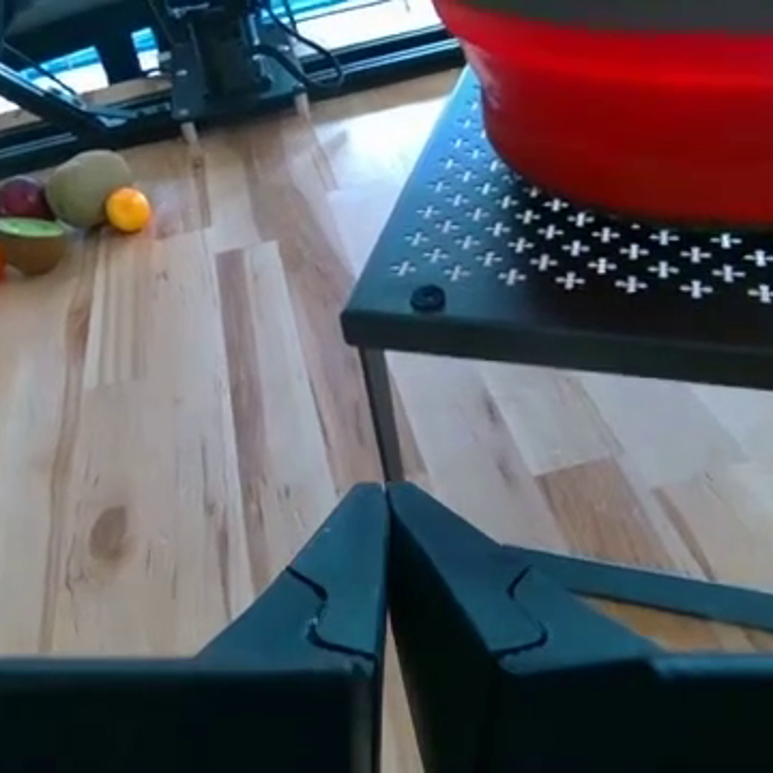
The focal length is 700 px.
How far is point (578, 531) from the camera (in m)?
0.289
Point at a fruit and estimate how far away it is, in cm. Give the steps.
Location: (91, 174)
Opposite edges: (57, 216), (120, 154)
Apparent span = √((120 − 57)² + (216 − 154)²) = 88 px
Physical span ≈ 6.9 cm
Depth = focal length × physical span / apparent span = 700 × 6.9 / 88 = 54.9 cm
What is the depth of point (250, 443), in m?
0.356
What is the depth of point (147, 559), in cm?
31.5
